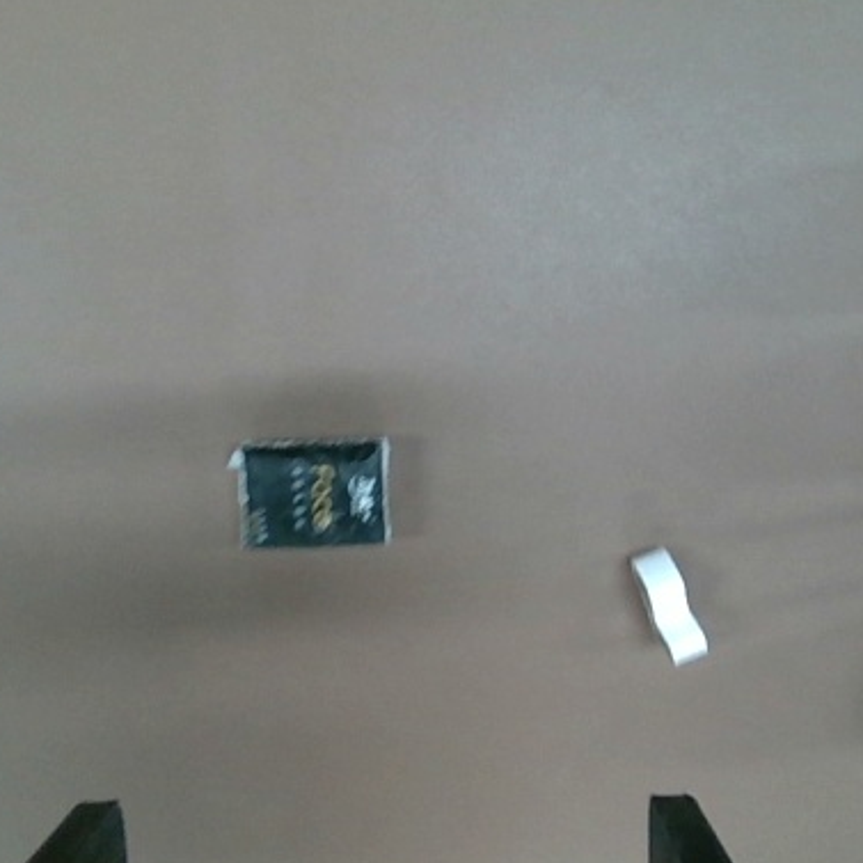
Q1. How far forward until the jaws are level with the scrap? No need to be exact. Use a full sentence.
A1. The remaining forward travel before the fingers are even with the scrap is 289 mm.

Q2. Does the end effector need a leftward or rightward shift to align with the packet? Use a full sentence.
A2. To center on the packet, the arm must translate left.

Q3. The scrap sideways from the fingers: how far? No need to be exact. Use a full sentence.
A3. The lateral offset of the scrap from the gripper fingertips is 129 mm to the right.

Q4. Forward distance along the tool axis, fingertips to the packet? No need to be exact. Use a full sentence.
A4. The gripper's remaining advance to be level with the packet is 282 mm.

